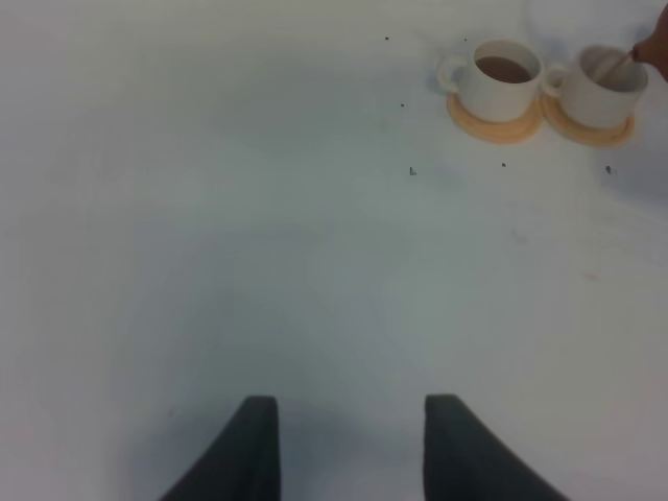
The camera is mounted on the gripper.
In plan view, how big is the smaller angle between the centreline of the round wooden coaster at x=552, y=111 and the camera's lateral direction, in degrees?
10 deg

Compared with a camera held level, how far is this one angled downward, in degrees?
53 deg

